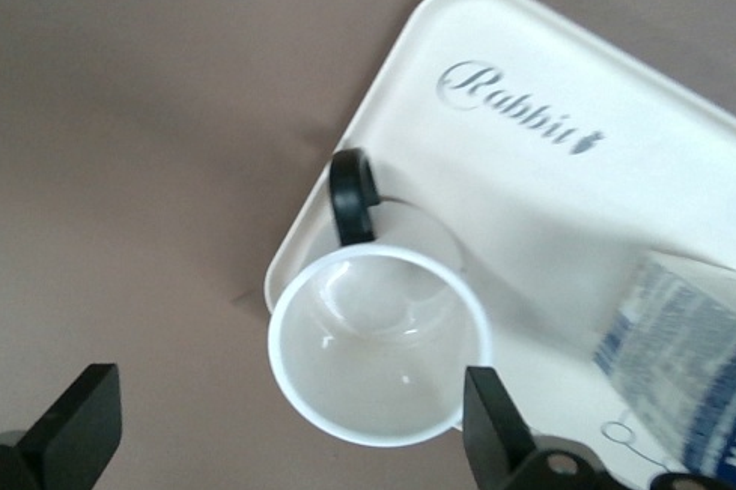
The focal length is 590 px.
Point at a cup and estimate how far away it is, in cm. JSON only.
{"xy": [378, 328], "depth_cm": 34.0}
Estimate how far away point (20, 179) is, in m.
0.35
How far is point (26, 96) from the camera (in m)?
0.34
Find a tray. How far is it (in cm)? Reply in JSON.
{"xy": [566, 160], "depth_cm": 30.6}
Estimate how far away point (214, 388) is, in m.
0.37
